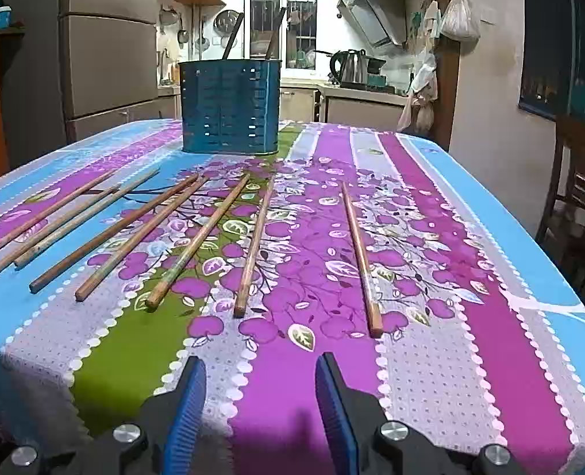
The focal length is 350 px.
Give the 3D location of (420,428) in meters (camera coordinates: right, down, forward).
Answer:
(0.056, 0.078, 0.127)

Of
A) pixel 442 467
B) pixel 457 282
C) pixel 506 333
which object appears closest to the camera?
pixel 442 467

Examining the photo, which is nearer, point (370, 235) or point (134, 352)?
point (134, 352)

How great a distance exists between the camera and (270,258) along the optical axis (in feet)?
0.799

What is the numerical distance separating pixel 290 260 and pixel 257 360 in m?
0.096

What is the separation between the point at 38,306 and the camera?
0.580 ft

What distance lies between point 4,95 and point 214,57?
9.231 ft

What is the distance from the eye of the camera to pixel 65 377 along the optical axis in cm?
13.4

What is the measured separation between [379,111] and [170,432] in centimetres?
188.0

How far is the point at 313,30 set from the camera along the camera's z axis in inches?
130.81

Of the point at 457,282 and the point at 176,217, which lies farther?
the point at 176,217

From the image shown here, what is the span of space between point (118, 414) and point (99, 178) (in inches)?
13.64

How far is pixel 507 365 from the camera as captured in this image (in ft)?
0.526

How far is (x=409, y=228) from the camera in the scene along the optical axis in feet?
1.011

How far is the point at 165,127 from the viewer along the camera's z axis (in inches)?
29.20

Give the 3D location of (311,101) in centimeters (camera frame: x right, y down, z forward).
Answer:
(19.2, -124.9, 307.5)

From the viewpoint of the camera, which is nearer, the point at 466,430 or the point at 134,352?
the point at 466,430

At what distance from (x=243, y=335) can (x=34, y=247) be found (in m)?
0.195

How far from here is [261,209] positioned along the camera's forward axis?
31.5cm

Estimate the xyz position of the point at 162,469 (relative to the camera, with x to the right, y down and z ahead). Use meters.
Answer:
(-0.027, 0.049, 0.060)

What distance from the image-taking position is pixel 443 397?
14.1 cm

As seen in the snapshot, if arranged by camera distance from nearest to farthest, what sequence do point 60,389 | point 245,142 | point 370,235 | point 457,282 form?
1. point 60,389
2. point 457,282
3. point 370,235
4. point 245,142

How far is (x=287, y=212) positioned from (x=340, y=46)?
3554 mm
